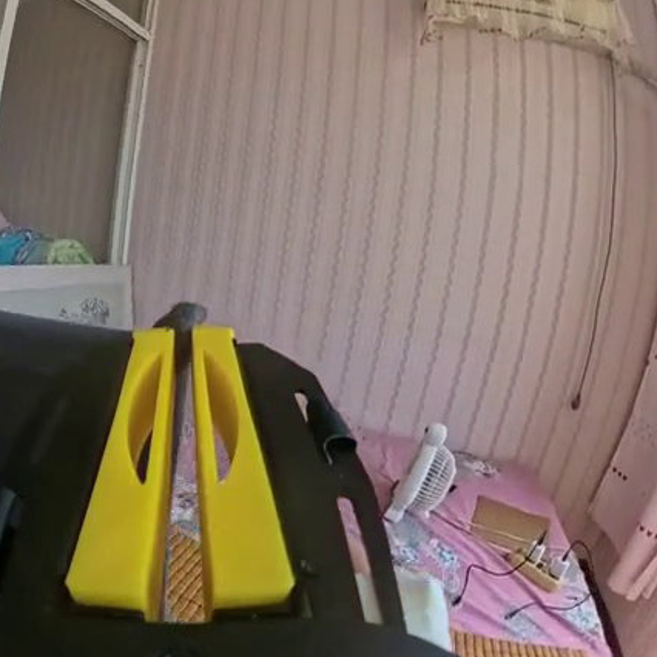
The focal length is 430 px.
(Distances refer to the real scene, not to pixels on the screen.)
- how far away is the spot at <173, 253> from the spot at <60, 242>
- 62 cm
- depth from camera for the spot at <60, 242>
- 189 cm
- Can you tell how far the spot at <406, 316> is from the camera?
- 205 cm
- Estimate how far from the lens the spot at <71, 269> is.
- 179 cm
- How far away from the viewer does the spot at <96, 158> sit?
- 202 cm
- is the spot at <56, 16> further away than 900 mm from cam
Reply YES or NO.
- YES
